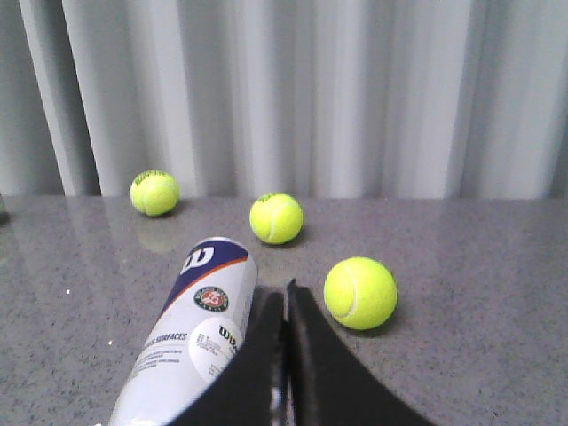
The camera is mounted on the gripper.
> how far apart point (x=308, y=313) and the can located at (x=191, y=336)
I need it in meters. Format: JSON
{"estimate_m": 0.233}
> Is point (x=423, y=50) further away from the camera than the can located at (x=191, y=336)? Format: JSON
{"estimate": true}
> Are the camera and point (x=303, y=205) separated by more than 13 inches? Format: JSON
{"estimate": true}
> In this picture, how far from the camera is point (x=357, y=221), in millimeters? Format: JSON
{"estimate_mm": 622}
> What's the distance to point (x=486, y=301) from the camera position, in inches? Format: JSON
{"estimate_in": 17.7}
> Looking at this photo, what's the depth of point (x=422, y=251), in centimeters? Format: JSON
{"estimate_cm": 54.0}
